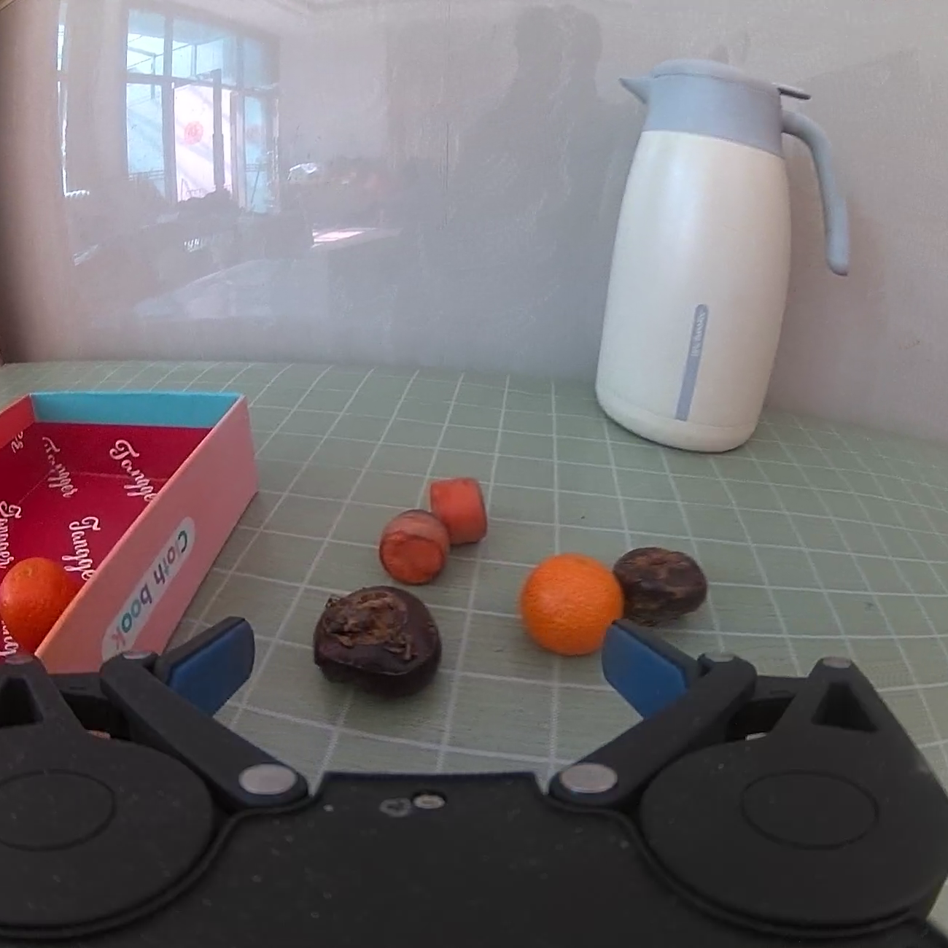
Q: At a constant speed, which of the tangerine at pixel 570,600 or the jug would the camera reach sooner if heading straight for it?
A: The tangerine
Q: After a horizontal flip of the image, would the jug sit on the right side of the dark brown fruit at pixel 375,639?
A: No
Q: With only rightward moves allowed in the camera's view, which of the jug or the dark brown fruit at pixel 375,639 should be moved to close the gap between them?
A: The dark brown fruit
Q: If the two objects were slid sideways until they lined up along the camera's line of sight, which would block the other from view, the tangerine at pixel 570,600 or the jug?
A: The tangerine
